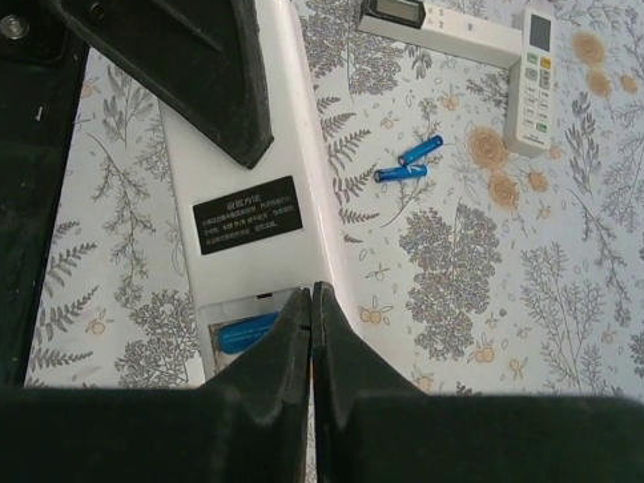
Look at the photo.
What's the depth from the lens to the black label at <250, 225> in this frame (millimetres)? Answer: 162 millimetres
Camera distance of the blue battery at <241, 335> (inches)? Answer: 6.3 inches
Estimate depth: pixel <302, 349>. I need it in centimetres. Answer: 10.1 centimetres
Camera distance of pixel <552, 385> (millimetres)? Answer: 415 millimetres
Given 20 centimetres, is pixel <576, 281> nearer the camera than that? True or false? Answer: false
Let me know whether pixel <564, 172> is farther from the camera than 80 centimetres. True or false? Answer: false
